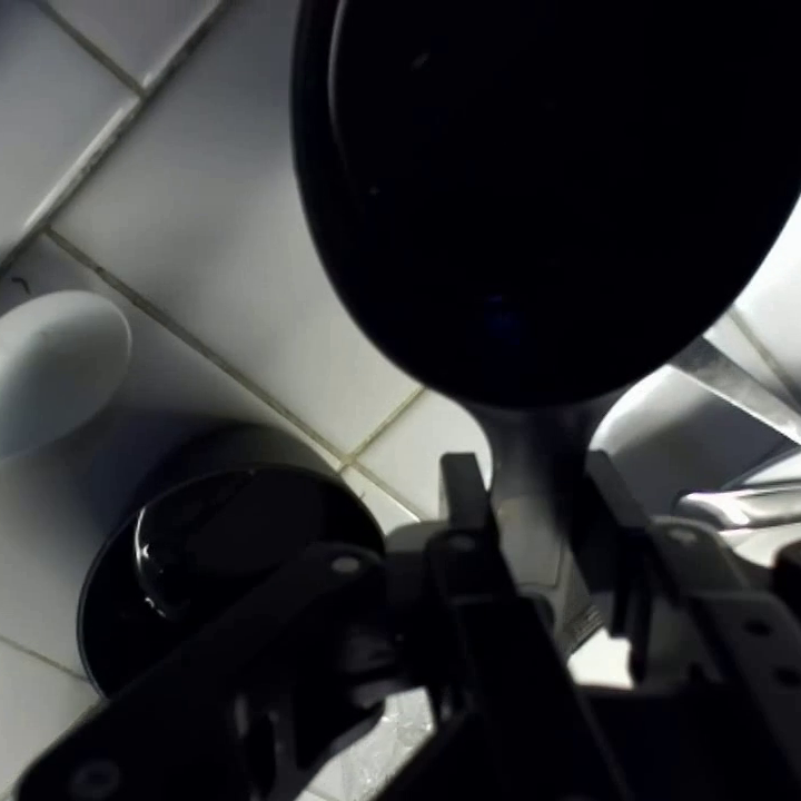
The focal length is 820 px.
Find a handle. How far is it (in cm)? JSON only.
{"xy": [800, 432], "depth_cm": 24.5}
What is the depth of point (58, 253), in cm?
20.2
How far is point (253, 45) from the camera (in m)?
0.19
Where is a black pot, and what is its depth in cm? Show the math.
Pixel: (246, 498)
Opposite edges: (80, 606), (333, 472)
Span in pixels = sqrt((333 - 80)^2 + (606 - 472)^2) = 286 px
Physical span: about 7.4 cm
Distance from the camera = focal length * physical span / span in pixels = 820 * 7.4 / 286 = 21.2 cm
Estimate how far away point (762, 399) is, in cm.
24.2
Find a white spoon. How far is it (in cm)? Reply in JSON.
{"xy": [48, 359], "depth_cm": 20.8}
